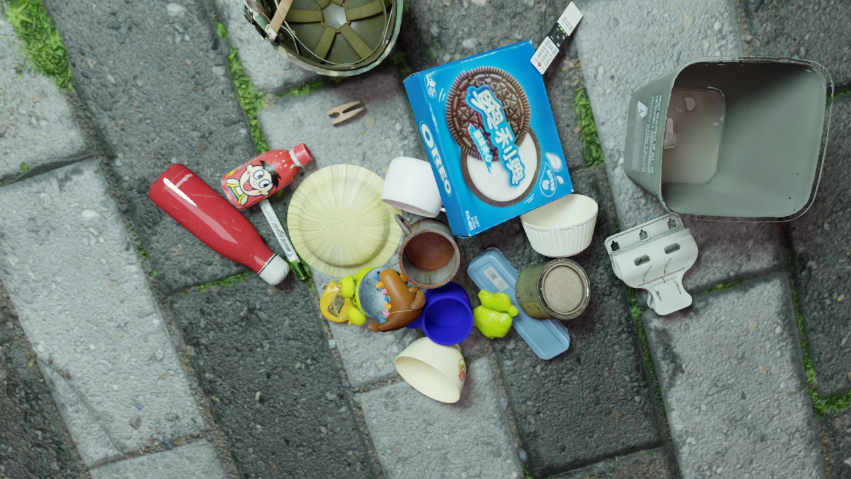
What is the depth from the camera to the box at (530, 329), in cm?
99.4
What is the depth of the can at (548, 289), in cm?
92.7
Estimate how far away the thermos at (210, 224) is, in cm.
94.6
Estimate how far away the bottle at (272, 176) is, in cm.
93.3
